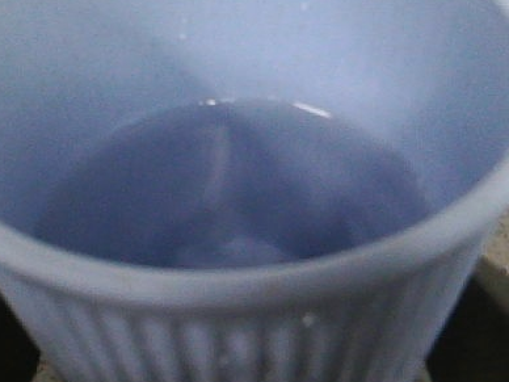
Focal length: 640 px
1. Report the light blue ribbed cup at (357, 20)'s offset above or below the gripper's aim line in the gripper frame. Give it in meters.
The TCP, moving up or down in the tool frame to center on the light blue ribbed cup, needs to go 0.048 m up.
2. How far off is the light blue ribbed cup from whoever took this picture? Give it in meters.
In this image, the depth of the light blue ribbed cup is roughly 0.108 m.
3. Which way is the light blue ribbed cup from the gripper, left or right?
Compared with the jaws, the light blue ribbed cup is off to the right.
